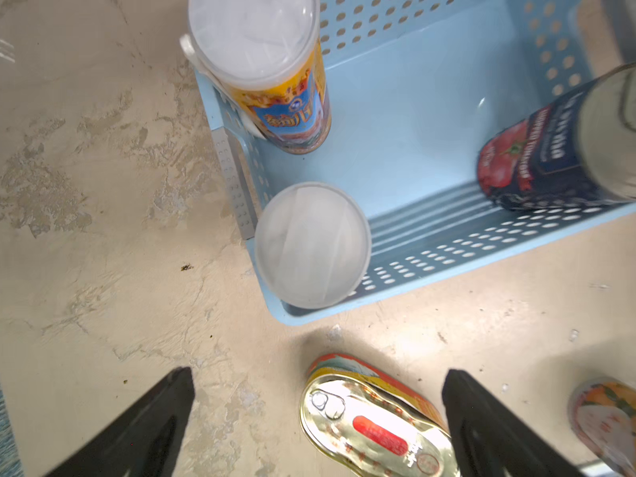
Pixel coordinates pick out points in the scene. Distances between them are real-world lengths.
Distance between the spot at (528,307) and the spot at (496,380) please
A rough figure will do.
I'd say 7 centimeters.
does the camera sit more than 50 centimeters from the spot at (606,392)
no
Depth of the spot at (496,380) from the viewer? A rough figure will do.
Approximately 25 centimeters.
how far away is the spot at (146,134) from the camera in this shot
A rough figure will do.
The spot at (146,134) sits about 28 centimeters away.
